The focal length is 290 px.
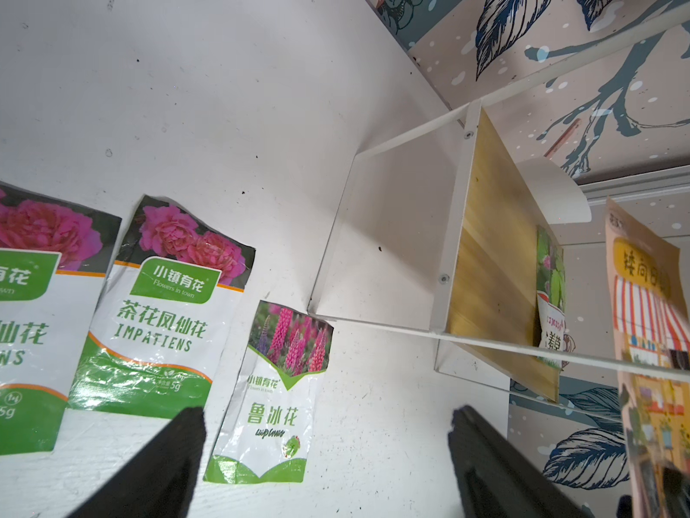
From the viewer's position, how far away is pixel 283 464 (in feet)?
0.96

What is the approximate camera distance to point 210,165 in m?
0.26

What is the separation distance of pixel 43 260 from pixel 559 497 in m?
0.27

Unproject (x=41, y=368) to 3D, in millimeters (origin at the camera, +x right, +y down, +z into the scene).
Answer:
(-195, 66, 176)

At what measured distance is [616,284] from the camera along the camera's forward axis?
0.18m

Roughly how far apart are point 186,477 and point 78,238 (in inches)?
7.47

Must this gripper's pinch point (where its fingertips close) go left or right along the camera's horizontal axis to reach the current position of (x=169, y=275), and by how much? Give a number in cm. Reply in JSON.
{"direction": "left", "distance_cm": 13.4}

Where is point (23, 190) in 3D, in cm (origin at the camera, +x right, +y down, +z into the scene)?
(-20.8, -4.2, 17.4)

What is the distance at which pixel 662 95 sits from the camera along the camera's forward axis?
1.814 ft

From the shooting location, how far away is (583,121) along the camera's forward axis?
63.1 cm

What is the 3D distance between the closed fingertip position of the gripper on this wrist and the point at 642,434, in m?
0.18

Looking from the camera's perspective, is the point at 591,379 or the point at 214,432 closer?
the point at 214,432

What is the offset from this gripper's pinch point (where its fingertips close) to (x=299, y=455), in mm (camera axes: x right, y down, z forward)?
(-42, 143, 210)

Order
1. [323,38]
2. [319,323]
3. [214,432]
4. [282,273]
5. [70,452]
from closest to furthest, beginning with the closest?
1. [70,452]
2. [214,432]
3. [282,273]
4. [319,323]
5. [323,38]

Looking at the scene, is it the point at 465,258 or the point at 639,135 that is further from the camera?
the point at 639,135

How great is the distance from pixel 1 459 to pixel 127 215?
0.515 ft

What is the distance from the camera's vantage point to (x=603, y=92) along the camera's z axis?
1.866 feet

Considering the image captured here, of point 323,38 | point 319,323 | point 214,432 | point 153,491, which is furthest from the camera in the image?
point 323,38

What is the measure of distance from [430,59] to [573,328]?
65.4 centimetres

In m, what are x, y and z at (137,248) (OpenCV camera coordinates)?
(-0.157, -0.008, 0.211)

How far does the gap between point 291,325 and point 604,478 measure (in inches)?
29.17

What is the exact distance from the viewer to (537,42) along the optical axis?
0.50 m

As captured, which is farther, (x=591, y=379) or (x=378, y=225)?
(x=591, y=379)

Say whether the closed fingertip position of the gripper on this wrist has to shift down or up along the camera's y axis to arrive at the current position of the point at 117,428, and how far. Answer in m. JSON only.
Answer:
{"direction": "down", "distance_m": 0.067}

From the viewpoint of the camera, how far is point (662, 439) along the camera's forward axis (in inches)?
6.92

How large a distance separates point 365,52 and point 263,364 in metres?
0.41

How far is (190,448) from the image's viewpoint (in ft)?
0.28
